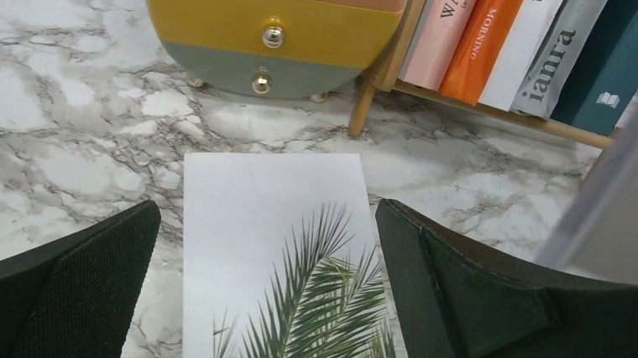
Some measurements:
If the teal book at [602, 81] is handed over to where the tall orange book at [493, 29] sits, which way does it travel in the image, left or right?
Left
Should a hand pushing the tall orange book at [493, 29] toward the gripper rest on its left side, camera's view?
No
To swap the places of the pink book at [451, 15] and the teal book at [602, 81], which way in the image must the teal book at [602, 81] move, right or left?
Left
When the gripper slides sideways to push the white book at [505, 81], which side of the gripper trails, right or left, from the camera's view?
Left
